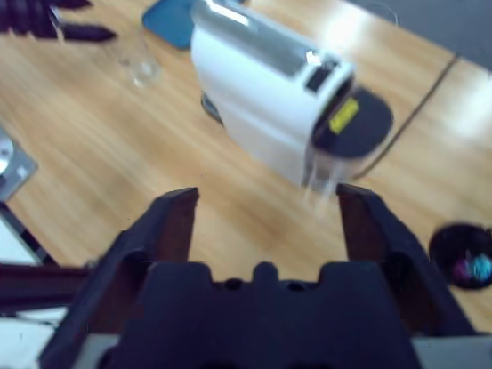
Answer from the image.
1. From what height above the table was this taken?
The camera is at 455 millimeters.
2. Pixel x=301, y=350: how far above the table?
It's 405 millimeters up.
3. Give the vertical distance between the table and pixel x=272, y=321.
Its height is 402 millimeters.
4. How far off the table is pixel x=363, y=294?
Its height is 397 millimeters.
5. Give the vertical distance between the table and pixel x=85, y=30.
Its height is 190 millimeters.
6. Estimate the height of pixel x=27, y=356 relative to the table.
Its height is 0 millimeters.
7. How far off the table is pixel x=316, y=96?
It's 215 millimeters up.
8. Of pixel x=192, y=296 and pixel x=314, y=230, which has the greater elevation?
It's pixel x=192, y=296.
